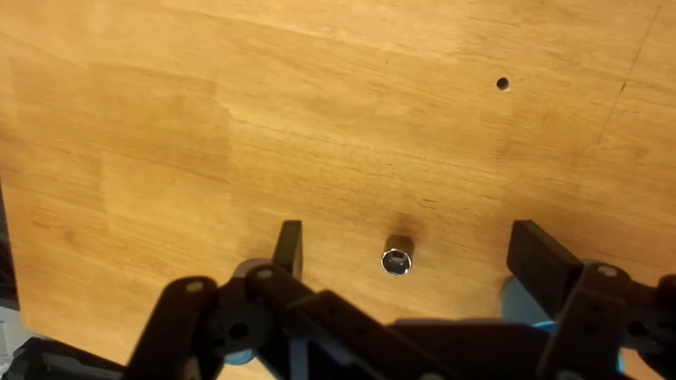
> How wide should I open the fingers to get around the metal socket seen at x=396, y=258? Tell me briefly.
It's about 1 in across.
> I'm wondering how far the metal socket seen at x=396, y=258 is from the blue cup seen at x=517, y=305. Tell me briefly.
About 4 in, straight-line.
